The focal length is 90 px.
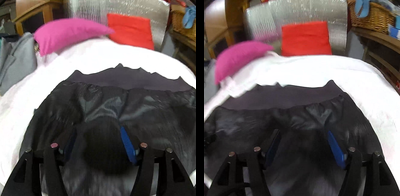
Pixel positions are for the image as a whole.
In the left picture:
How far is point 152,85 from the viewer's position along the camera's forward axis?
0.753ft

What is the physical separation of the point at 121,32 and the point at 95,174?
2.698ft

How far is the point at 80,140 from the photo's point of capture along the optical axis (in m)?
0.125

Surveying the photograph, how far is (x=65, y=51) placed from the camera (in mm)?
432

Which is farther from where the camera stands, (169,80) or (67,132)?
(169,80)

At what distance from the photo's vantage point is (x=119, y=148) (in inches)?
4.39

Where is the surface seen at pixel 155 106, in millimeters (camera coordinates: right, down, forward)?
(115, 16, 160)

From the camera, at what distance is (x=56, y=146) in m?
0.065

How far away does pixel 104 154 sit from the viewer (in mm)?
107

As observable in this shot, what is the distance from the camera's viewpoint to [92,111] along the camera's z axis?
165 millimetres

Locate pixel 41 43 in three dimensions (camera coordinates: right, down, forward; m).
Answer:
(-0.245, -0.246, 0.298)

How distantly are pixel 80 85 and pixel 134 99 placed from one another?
122 mm

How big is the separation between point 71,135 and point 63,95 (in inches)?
4.53

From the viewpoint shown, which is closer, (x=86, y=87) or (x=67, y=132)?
(x=67, y=132)

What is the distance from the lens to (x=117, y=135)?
0.420 feet

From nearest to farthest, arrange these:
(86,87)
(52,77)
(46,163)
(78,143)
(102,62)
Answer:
(46,163), (78,143), (86,87), (52,77), (102,62)

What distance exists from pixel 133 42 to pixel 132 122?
0.685 m
